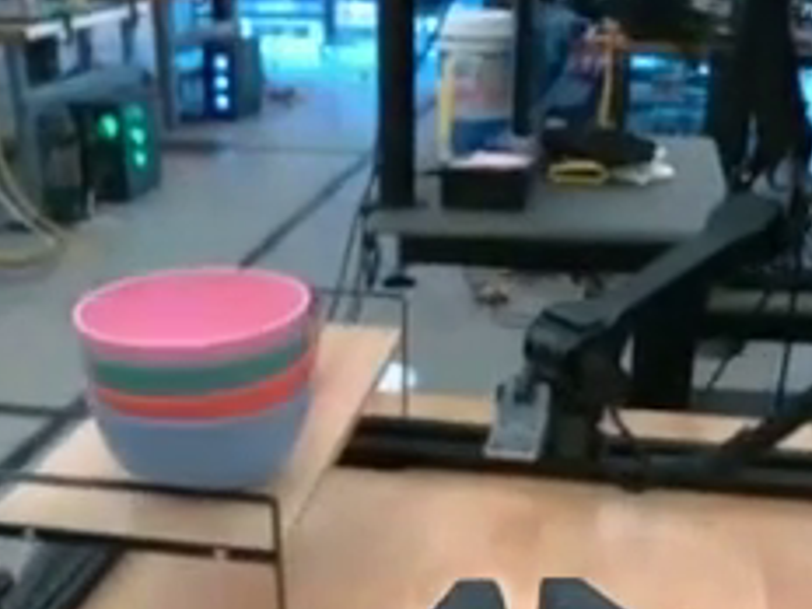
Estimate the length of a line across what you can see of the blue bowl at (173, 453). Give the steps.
True size ≈ 11.6 cm
Edge pixels: (111, 444), (297, 438)
Size in pixels = √((297 - 111)² + (444 - 438)²) = 186 px
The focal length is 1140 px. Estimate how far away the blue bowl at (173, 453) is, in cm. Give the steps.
Depth = focal length · true size / size in pixels = 1140 · 11.6 / 186 = 71.1 cm
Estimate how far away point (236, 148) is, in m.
5.38
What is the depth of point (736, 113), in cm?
112.6
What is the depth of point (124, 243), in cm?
432.9
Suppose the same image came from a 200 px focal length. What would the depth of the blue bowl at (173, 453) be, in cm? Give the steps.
Depth = focal length · true size / size in pixels = 200 · 11.6 / 186 = 12.5 cm
